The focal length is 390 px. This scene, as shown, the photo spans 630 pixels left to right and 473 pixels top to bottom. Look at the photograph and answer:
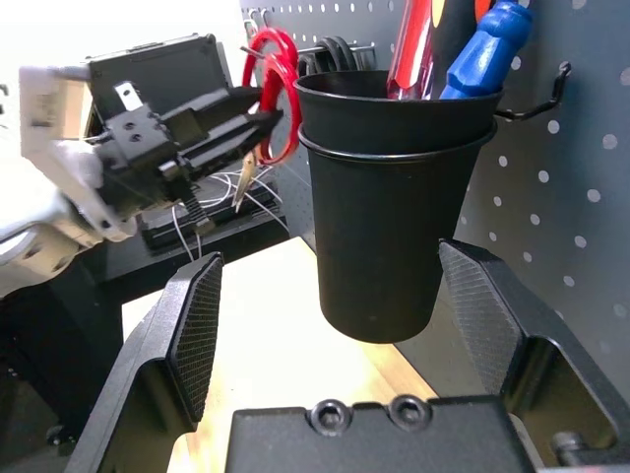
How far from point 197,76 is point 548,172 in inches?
49.96

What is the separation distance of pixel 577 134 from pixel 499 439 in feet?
0.507

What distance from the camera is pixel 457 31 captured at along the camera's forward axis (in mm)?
171

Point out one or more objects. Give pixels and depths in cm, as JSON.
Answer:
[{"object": "black cup", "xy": [394, 197], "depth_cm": 14.5}]

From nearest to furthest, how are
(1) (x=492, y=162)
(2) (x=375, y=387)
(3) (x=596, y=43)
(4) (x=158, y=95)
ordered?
(3) (x=596, y=43)
(1) (x=492, y=162)
(2) (x=375, y=387)
(4) (x=158, y=95)

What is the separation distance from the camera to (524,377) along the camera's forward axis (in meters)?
0.083

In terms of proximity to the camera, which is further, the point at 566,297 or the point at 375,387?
the point at 375,387

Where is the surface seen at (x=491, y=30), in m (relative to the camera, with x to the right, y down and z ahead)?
(0.068, -0.078, 0.144)

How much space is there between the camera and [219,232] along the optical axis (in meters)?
0.837

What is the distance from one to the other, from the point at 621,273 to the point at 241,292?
0.428 meters

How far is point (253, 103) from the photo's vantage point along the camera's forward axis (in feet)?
0.921

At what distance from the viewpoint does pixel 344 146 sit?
14.2 cm

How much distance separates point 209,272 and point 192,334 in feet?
0.074

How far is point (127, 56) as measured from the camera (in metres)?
1.152

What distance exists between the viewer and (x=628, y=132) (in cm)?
14.6

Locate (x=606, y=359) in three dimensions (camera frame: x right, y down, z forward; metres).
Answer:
(0.145, 0.060, 0.187)

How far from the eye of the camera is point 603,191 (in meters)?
0.161

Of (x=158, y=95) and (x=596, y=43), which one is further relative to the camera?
(x=158, y=95)
